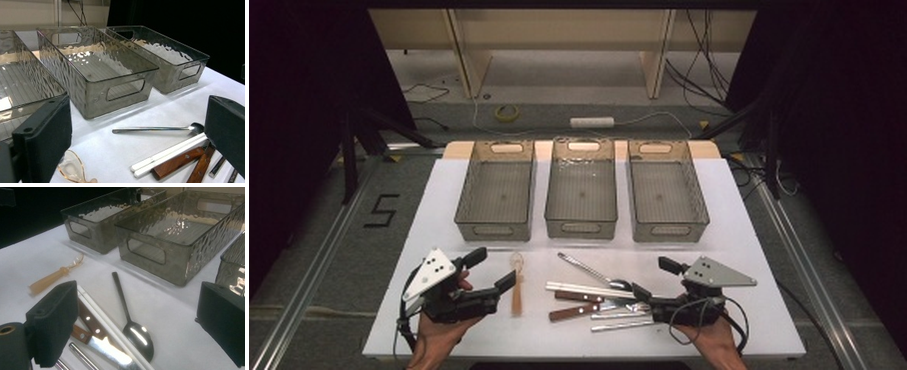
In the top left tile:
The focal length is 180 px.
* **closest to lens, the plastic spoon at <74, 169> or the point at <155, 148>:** plastic spoon at <74, 169>
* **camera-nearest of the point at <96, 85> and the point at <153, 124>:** point at <96, 85>
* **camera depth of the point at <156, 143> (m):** 0.287
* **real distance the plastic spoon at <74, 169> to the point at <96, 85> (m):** 0.118
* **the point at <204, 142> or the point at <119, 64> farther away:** point at <119, 64>
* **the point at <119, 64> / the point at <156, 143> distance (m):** 0.228
